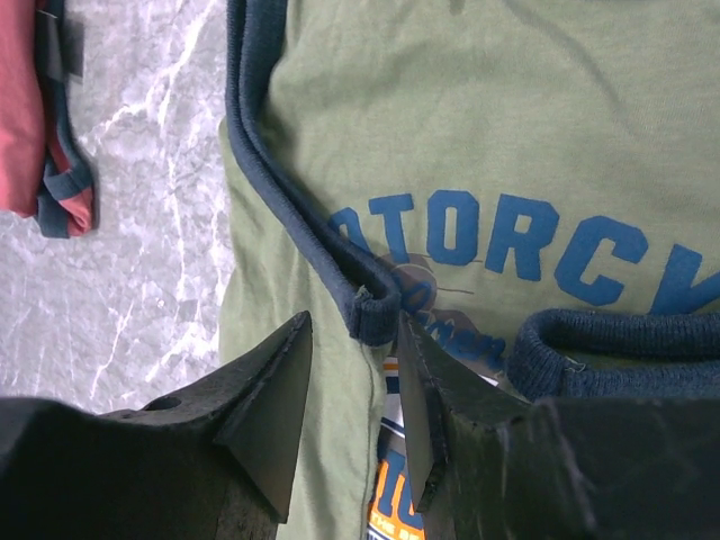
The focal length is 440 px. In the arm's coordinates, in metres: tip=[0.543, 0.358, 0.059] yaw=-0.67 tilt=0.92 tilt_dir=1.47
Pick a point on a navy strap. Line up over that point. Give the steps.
Navy strap: pixel (361, 286)
Where the gripper would land: (365, 318)
Gap right in the image ≈ -0.013 m
Gap up in the image ≈ 0.008 m
Image right, in the arm's axes = (cos(yaw), sin(yaw)) = (cos(-0.67), sin(-0.67)) = (0.784, -0.621)
Image up, in the arm's axes = (-sin(yaw), cos(yaw)) = (0.621, 0.784)
Move = gap right × image right + gap up × image up = -0.013 × (0.784, -0.621) + 0.008 × (0.621, 0.784) = (-0.005, 0.014) m
Goal = tip + move = (0.543, 0.358) + (-0.005, 0.014) = (0.538, 0.372) m
Distance to move = √((-0.005)² + 0.014²) = 0.015 m
Lined up to begin with (within 0.02 m)? 0.015 < 0.02, so yes
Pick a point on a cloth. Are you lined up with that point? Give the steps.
Cloth: pixel (470, 165)
Where the gripper would land: (365, 318)
Gap right in the image ≈ 0.026 m
Gap up in the image ≈ 0.053 m
Image right, in the arm's axes = (cos(yaw), sin(yaw)) = (cos(-0.67), sin(-0.67)) = (0.784, -0.621)
Image up, in the arm's axes = (-sin(yaw), cos(yaw)) = (0.621, 0.784)
Move = gap right × image right + gap up × image up = 0.026 × (0.784, -0.621) + 0.053 × (0.621, 0.784) = (0.053, 0.025) m
Goal = tip + move = (0.543, 0.358) + (0.053, 0.025) = (0.596, 0.383) m
Distance to move = √(0.053² + 0.025²) = 0.059 m
Lined up (within 0.02 m)? 0.059 ≥ 0.02, so no
